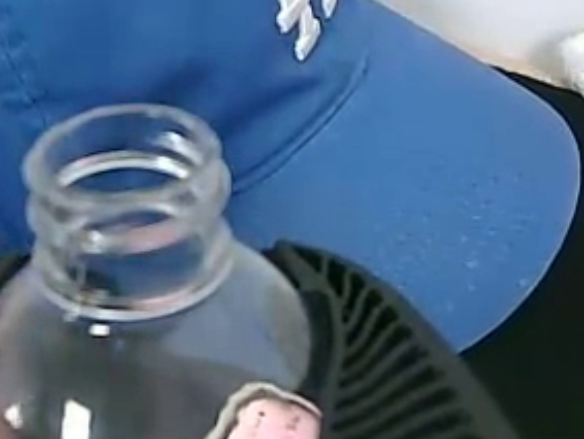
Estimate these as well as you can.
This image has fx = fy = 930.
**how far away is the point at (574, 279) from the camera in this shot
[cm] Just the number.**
27.5

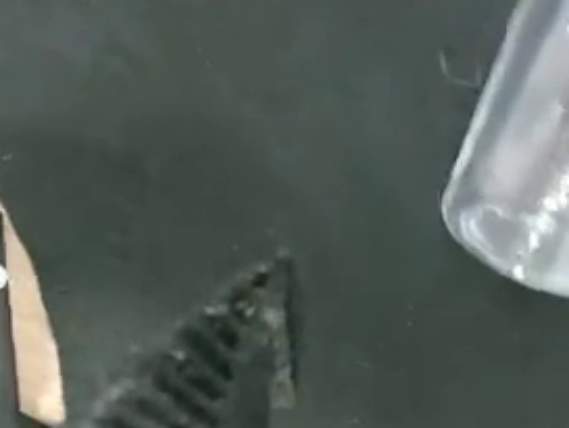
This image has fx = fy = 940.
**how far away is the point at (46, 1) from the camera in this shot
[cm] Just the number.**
19.8

